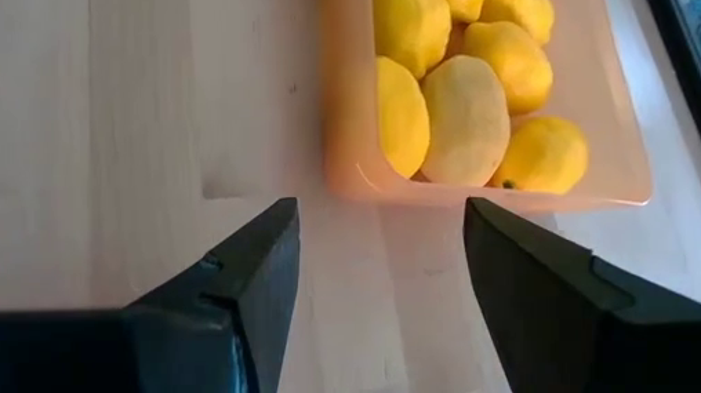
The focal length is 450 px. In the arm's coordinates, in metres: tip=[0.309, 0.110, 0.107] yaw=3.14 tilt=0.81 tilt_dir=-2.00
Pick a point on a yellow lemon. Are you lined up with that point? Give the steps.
Yellow lemon: pixel (545, 162)
Going straight down, the gripper lands at: (260, 268)
Offset right in the image: about 0.157 m
Offset up in the image: about 0.063 m
Image right, in the arm's axes = (cos(yaw), sin(yaw)) = (cos(3.14), sin(3.14)) = (-1.000, 0.002)
Image up, in the arm's axes = (-sin(yaw), cos(yaw)) = (-0.002, -1.000)
Move = offset right * image right + offset up * image up = 0.157 * (-1.000, 0.002) + 0.063 * (-0.002, -1.000) = (-0.157, -0.063) m
Goal = tip + move = (0.309, 0.110) + (-0.157, -0.063) = (0.152, 0.047) m
Distance to move = sqrt((-0.157)^2 + (-0.063)^2) = 0.169 m
Lined up (within 0.02 m)? 0.169 >= 0.02, so no
